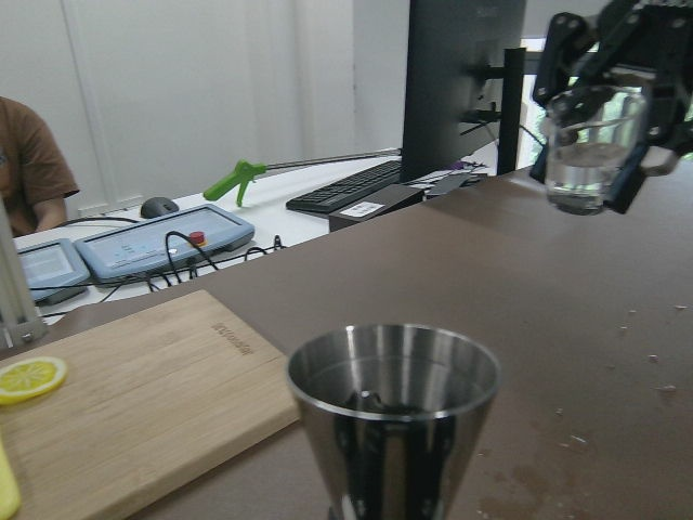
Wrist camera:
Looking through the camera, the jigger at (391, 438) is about 15.0 centimeters away.
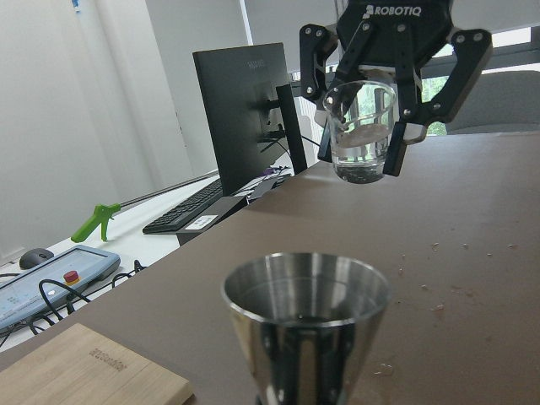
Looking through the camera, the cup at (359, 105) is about 25.6 centimeters away.
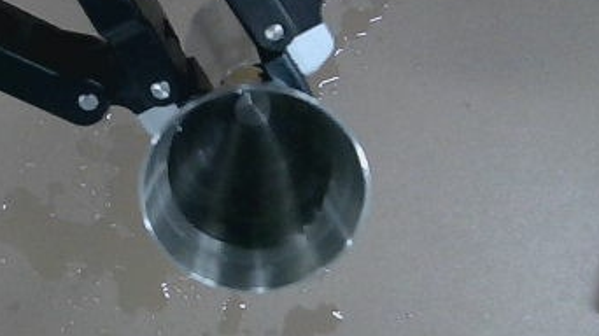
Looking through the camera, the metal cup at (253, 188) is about 19.4 centimeters away.
